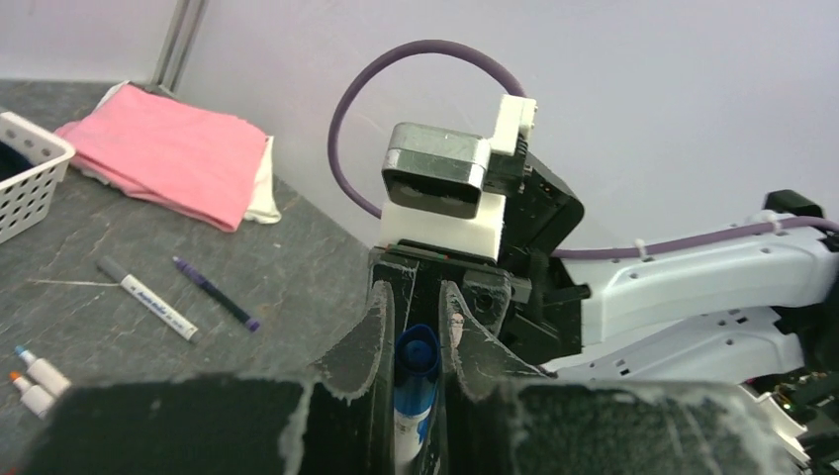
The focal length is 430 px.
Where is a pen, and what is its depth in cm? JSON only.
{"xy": [184, 267], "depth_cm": 46.0}
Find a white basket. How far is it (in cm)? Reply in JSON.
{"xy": [47, 150], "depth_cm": 38.3}
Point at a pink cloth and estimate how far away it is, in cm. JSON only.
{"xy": [176, 152], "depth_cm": 54.9}
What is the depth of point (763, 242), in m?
0.31
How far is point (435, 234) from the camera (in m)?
0.21
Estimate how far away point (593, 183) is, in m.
0.63
